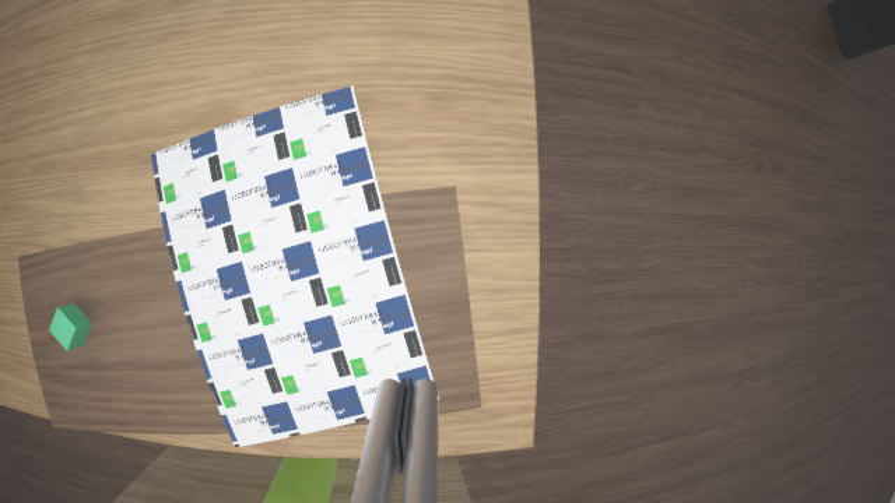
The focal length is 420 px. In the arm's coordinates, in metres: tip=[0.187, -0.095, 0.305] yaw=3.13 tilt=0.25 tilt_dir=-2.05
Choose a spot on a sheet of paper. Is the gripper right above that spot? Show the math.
Sheet of paper: at (288, 268)
Going straight down, the gripper lands at: (397, 292)
Error right in the image ≈ -0.096 m
Error up in the image ≈ 0.022 m
Image right, in the arm's axes = (cos(yaw), sin(yaw)) = (cos(3.13), sin(3.13)) = (-1.000, 0.012)
Image up, in the arm's axes = (-sin(yaw), cos(yaw)) = (-0.012, -1.000)
Move = error right × image right + error up × image up = -0.096 × (-1.000, 0.012) + 0.022 × (-0.012, -1.000) = (0.096, -0.023) m
Target = tip + move = (0.187, -0.095) + (0.096, -0.023) = (0.283, -0.118) m
Distance to move = √(0.096² + (-0.023)²) = 0.099 m
Lined up (within 0.02 m)? 0.099 ≥ 0.02, so no
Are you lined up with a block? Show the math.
Block: at (70, 326)
Going straight down, the gripper lands at: (397, 292)
Error right in the image ≈ -0.335 m
Error up in the image ≈ -0.032 m
Image right, in the arm's axes = (cos(yaw), sin(yaw)) = (cos(3.13), sin(3.13)) = (-1.000, 0.012)
Image up, in the arm's axes = (-sin(yaw), cos(yaw)) = (-0.012, -1.000)
Move = error right × image right + error up × image up = -0.335 × (-1.000, 0.012) + (-0.032) × (-0.012, -1.000) = (0.335, 0.028) m
Target = tip + move = (0.187, -0.095) + (0.335, 0.028) = (0.522, -0.067) m
Distance to move = √(0.335² + 0.028²) = 0.336 m
Lined up (within 0.02 m)? 0.336 ≥ 0.02, so no
